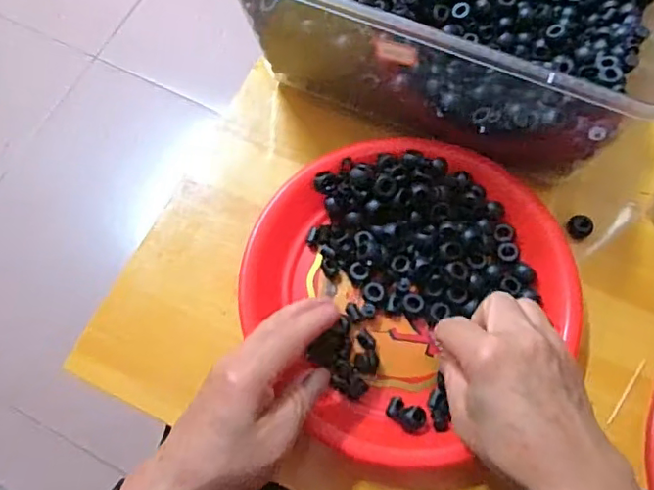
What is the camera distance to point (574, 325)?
0.391 m

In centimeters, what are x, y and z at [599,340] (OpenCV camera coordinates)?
(19.4, 6.8, 40.7)

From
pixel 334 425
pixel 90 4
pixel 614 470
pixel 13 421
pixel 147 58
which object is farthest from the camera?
pixel 90 4

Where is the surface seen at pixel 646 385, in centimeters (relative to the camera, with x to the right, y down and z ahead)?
(21.9, 9.6, 39.2)

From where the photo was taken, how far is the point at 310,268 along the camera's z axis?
430mm

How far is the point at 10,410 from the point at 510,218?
3.289 ft

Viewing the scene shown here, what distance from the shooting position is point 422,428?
1.242 ft

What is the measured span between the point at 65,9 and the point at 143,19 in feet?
1.887

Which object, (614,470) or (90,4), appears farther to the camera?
(90,4)

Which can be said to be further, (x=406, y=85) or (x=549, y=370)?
(x=406, y=85)

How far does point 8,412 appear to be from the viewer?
1.046 metres

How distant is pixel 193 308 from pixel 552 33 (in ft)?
1.158

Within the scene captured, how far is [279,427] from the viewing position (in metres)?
0.314

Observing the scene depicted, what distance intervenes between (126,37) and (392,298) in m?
1.063

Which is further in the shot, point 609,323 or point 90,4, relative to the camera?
point 90,4

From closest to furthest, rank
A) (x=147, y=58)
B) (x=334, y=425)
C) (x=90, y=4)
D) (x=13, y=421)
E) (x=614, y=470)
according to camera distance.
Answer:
(x=614, y=470), (x=334, y=425), (x=13, y=421), (x=147, y=58), (x=90, y=4)

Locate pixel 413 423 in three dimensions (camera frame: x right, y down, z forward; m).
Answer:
(0.057, 0.117, 0.376)

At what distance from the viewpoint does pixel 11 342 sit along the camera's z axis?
105.8 centimetres

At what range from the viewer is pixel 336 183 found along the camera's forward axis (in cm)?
42.9

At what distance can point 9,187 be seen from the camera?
104.9 cm

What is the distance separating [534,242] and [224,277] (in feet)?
0.754

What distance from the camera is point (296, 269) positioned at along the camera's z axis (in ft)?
1.410

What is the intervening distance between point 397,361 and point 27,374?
917mm
